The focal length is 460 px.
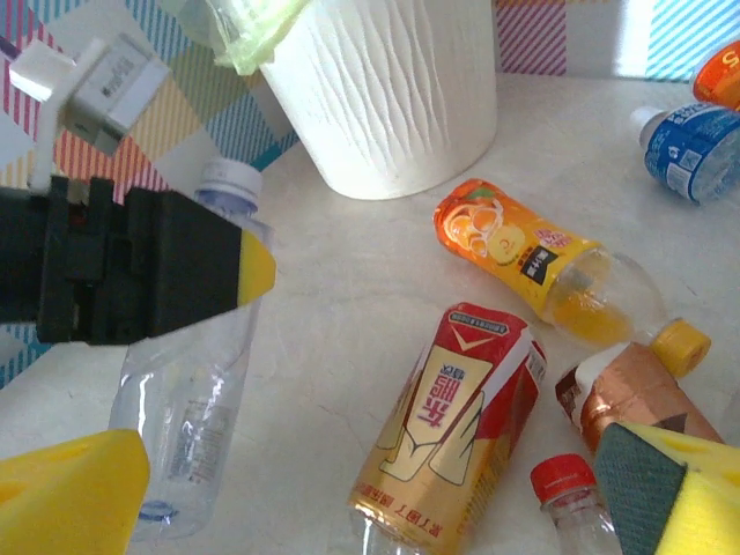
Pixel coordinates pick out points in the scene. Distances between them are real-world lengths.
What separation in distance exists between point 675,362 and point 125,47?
12.35 inches

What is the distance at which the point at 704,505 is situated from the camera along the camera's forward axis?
6.5 cm

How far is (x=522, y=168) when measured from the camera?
0.455 metres

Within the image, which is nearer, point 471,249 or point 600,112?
point 471,249

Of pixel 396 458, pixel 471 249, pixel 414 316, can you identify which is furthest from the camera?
pixel 414 316

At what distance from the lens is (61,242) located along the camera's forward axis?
0.155 meters

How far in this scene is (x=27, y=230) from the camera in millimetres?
165

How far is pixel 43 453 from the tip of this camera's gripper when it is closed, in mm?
60

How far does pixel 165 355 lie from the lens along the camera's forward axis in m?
0.212

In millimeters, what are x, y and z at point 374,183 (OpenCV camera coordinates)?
(10, -101, 478)

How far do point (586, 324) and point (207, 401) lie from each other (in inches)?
8.90

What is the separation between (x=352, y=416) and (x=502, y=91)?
0.443 m

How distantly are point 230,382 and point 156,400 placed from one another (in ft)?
0.113

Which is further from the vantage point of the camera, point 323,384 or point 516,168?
point 516,168

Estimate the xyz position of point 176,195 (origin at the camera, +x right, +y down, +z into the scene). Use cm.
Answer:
(-7.6, -3.4, 18.2)

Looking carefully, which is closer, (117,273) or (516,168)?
(117,273)

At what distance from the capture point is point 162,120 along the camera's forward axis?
0.583 metres

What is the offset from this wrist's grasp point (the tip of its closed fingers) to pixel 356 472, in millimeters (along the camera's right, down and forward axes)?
(-7, 95, 212)

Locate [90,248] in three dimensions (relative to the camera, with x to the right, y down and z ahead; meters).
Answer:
(-0.097, -0.011, 0.160)

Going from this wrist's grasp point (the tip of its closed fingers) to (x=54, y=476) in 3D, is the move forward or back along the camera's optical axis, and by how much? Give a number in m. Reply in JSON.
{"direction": "back", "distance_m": 0.023}

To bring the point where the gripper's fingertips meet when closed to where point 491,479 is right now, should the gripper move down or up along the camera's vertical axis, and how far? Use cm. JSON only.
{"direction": "down", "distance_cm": 7.4}

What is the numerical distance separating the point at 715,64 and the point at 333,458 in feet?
1.445

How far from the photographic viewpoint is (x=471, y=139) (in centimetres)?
46.0

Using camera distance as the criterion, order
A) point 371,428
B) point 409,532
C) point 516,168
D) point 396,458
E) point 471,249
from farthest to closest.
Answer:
1. point 516,168
2. point 471,249
3. point 371,428
4. point 396,458
5. point 409,532

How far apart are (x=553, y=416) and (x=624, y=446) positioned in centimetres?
22.2

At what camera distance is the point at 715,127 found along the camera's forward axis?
0.317 m

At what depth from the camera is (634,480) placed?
0.081 metres
